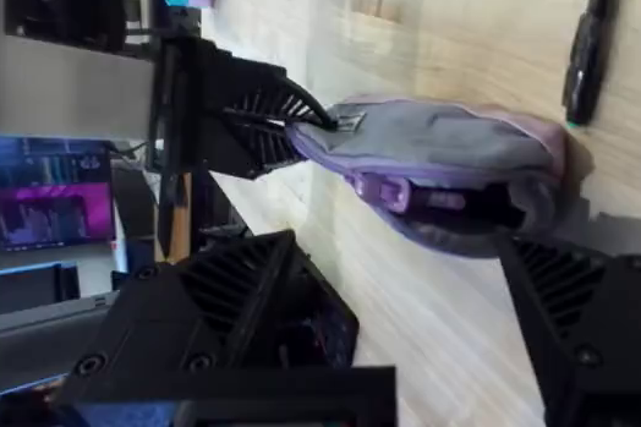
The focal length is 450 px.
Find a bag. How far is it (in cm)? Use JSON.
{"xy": [445, 141], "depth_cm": 23.0}
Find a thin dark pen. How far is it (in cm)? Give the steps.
Position in the image: (585, 54)
Opposite edges: (572, 50), (609, 58)
Span in the image = sqrt((609 - 572)**2 + (58 - 50)**2) = 38 px
Real span ~ 1.9 cm
Depth = focal length * real span / span in the image = 450 * 1.9 / 38 = 22.5 cm
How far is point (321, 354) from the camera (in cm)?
53.1
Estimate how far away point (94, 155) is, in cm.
156.5
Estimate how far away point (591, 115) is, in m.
0.237
